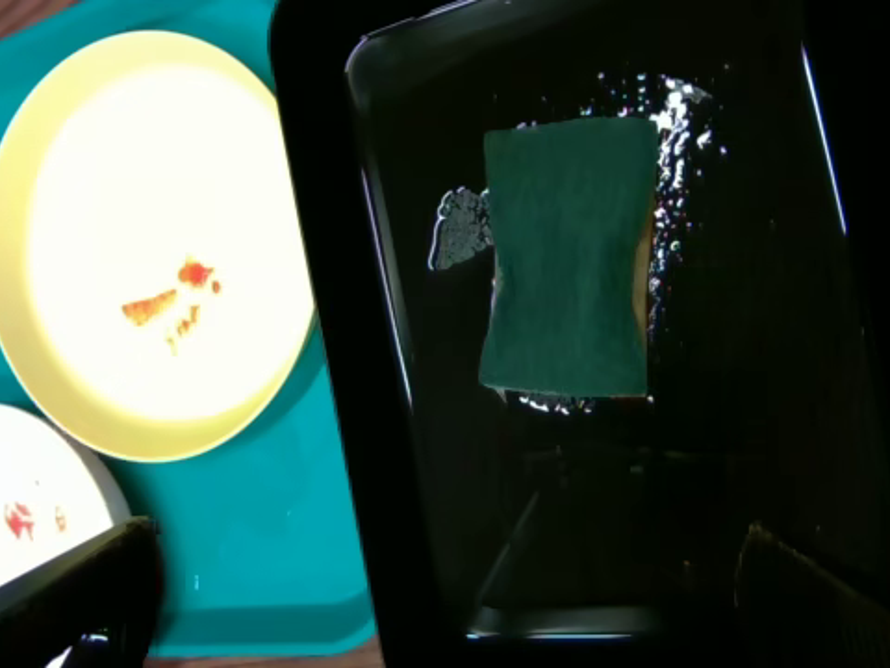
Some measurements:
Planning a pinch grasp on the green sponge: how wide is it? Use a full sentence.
Edge to edge, the green sponge spans 0.050 m.
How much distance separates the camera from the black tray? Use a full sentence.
The estimated depth of the black tray from the camera is 0.197 m.
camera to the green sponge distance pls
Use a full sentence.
Along the camera's viewing axis, the green sponge is 0.201 m out.
